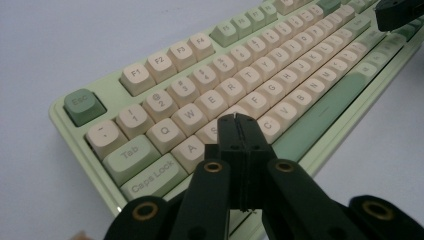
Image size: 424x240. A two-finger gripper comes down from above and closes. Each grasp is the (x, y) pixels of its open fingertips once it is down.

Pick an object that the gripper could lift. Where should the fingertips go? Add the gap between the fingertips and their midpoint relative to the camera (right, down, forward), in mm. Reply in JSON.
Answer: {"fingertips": [[52, 125], [115, 93]], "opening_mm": 40, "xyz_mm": [-79, -7, 134]}

